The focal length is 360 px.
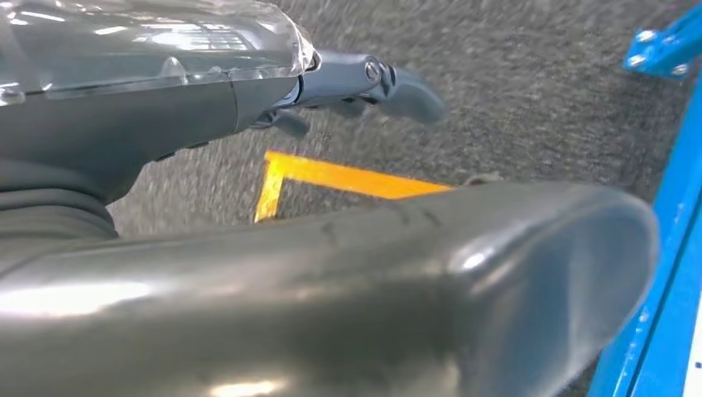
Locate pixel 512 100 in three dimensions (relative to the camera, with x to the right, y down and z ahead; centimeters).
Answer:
(11.6, -6.9, 25.7)

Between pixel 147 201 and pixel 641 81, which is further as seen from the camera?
pixel 147 201

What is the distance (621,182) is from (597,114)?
4.9cm

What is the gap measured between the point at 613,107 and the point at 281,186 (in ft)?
0.836

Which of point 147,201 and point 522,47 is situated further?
point 147,201

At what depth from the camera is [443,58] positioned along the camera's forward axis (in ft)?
0.884

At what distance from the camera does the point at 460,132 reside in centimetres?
26.8

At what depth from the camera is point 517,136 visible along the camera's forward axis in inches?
10.12

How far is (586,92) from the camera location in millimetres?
244

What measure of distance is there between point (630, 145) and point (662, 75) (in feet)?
0.157

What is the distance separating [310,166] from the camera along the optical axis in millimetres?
304

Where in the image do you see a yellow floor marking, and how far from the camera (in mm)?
(348, 178), 294 mm

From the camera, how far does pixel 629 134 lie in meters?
0.237

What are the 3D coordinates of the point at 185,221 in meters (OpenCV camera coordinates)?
(-0.161, 0.025, 0.343)

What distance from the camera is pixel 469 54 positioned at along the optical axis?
26.4 centimetres

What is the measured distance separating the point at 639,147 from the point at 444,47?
149 mm

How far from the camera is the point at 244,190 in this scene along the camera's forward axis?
32.2 centimetres
